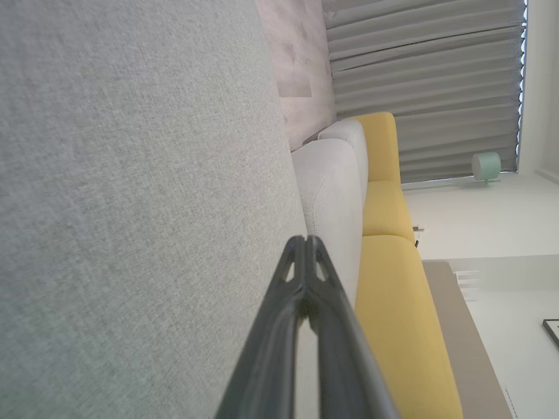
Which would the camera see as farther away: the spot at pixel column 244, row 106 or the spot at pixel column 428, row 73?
the spot at pixel column 428, row 73
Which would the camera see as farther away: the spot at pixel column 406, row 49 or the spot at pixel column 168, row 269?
the spot at pixel column 406, row 49
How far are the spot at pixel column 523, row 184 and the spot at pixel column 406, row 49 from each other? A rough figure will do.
roughly 1.9 m
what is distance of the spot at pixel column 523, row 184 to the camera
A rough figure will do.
roughly 2.8 m
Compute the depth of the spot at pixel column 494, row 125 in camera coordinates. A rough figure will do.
roughly 3.1 m
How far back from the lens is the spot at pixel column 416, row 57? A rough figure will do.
roughly 3.1 m
